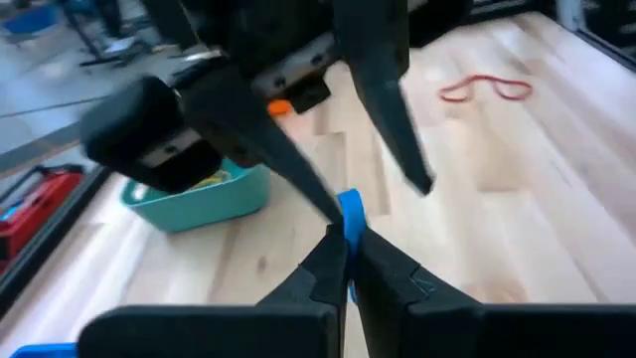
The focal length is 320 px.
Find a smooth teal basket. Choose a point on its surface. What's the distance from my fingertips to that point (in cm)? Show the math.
Where the fingertips would meet: pixel (350, 238), depth: about 11.0 cm
Smooth teal basket: pixel (220, 202), depth: about 33.0 cm
Ahead = object depth - fingertip depth = 33.0 - 11.0 = 22.0 cm
Right of the fingertips: about -11.3 cm
Down from the fingertips: about 0.2 cm
Total distance = sqrt(ahead^2 + right^2 + down^2) = sqrt(22.0^2 + (-11.3)^2 + 0.2^2) = 24.7 cm
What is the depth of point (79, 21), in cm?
375.3
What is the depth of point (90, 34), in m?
3.87
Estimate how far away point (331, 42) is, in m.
0.15
